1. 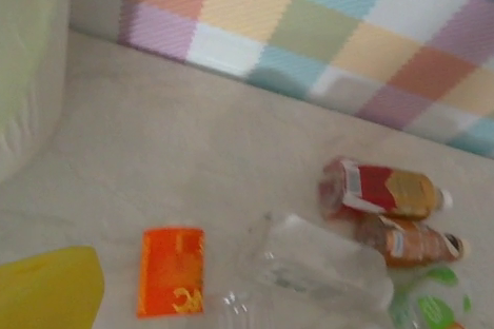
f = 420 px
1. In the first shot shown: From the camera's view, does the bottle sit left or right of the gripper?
right
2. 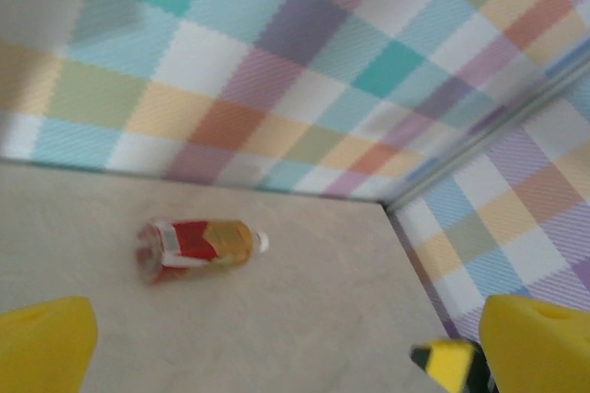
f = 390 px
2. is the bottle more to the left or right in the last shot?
left
